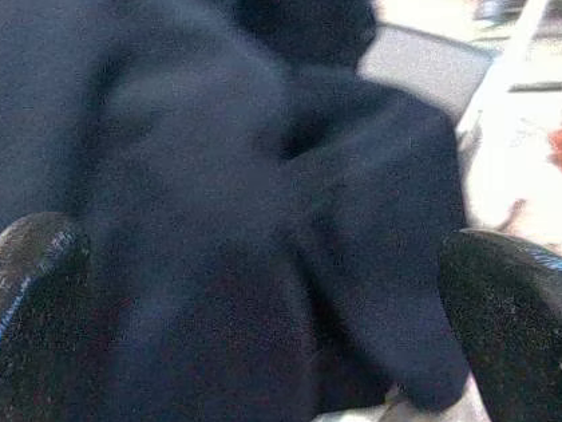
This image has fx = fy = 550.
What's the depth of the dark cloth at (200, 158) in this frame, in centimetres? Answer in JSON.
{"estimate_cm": 16.1}
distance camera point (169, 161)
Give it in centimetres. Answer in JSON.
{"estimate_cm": 15.7}
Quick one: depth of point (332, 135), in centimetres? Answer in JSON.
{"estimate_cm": 26.1}
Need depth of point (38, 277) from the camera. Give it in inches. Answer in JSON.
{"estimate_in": 2.9}
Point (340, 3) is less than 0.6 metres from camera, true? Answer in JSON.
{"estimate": true}
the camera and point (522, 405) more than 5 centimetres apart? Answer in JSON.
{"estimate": true}
